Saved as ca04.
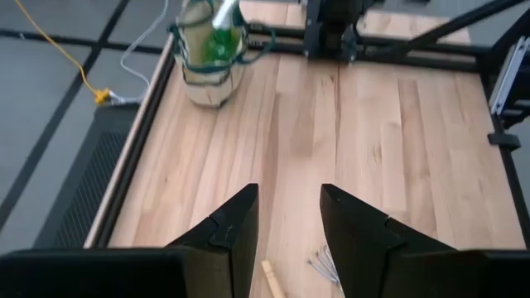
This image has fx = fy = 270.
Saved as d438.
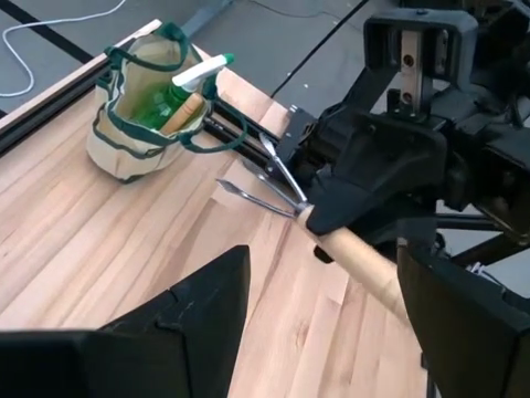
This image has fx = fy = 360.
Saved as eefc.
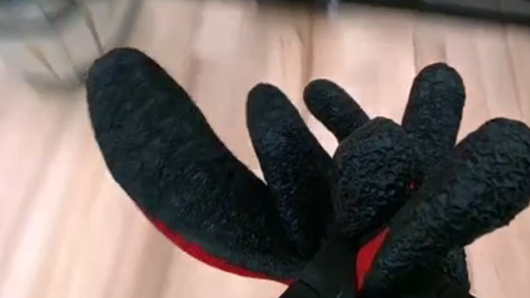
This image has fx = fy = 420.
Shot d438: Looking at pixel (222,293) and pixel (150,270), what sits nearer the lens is pixel (222,293).
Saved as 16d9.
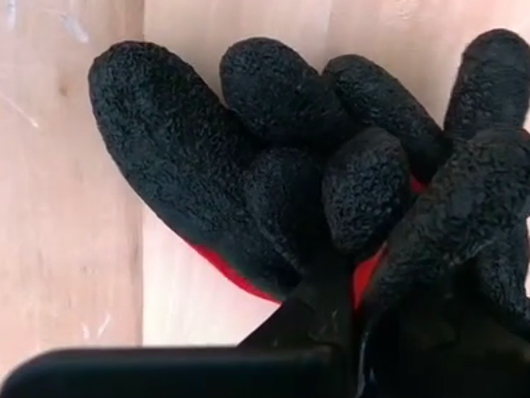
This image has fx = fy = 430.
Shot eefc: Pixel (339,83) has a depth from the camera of 51 centimeters.
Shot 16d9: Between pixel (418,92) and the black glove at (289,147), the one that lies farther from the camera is pixel (418,92).
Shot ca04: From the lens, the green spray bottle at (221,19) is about 50 centimeters away.
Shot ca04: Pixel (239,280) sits 7 centimeters from the camera.
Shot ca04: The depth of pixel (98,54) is 178 centimeters.
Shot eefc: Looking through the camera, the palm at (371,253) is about 9 centimeters away.
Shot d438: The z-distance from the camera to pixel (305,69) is 249 centimeters.
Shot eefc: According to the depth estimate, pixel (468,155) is 8 centimeters from the camera.
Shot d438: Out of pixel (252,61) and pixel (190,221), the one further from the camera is pixel (252,61).
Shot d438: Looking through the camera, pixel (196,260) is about 52 centimeters away.
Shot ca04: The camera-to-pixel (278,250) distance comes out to 46 centimeters.
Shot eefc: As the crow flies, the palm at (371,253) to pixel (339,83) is 44 centimeters.
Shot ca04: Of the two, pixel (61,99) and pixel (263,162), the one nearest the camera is pixel (263,162).
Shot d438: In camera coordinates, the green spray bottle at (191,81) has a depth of 49 centimeters.
